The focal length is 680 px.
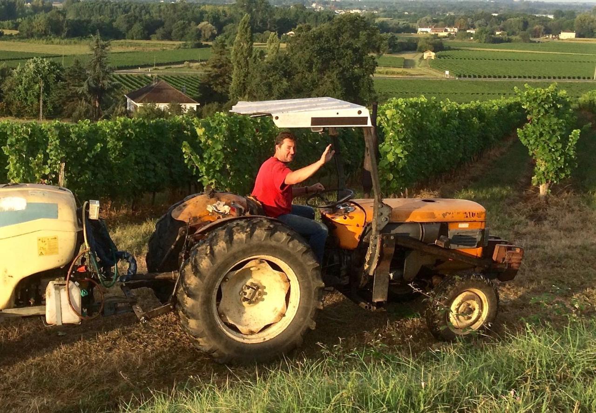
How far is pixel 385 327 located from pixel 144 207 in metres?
6.94

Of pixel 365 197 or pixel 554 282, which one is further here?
pixel 554 282

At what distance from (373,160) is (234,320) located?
60.5 inches

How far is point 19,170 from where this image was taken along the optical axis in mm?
10219

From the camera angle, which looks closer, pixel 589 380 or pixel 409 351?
pixel 589 380

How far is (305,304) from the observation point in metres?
4.84

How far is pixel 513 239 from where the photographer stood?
931 centimetres

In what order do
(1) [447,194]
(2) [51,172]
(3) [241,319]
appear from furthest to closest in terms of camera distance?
(1) [447,194], (2) [51,172], (3) [241,319]

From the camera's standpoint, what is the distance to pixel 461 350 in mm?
5016

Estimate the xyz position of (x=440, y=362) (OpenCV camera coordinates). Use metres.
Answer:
(0.92, 1.01, 4.39)

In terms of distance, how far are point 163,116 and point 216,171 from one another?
31.2m

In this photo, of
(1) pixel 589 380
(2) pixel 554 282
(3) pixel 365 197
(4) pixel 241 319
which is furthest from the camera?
(2) pixel 554 282

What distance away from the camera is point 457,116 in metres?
17.9

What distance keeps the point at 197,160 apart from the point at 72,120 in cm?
4601

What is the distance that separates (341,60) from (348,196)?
152 ft

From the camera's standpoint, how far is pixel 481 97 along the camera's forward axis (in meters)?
62.2

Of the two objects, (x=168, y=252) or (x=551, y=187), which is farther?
(x=551, y=187)

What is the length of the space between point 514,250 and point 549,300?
0.83 metres

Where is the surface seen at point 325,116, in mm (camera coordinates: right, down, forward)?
(191, -619, 4699)

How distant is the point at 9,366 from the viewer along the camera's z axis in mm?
4781

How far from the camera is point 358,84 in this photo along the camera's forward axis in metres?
50.8

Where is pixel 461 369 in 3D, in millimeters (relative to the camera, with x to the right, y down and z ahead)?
(960, 963, 4004)

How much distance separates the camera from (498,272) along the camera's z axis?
237 inches
